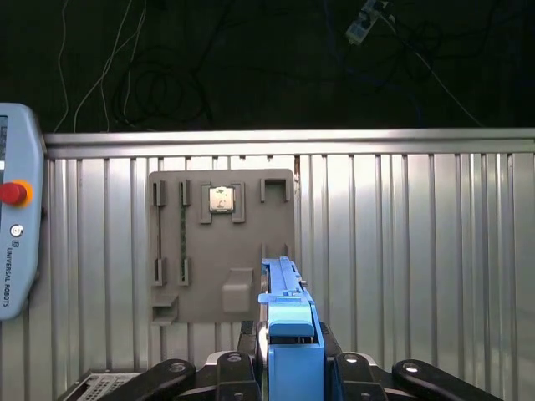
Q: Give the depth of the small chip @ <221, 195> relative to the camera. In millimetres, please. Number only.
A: 458
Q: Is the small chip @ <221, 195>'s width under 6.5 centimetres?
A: yep
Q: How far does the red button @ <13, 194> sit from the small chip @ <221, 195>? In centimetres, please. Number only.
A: 26.7
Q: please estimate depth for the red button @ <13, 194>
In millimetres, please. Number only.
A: 421
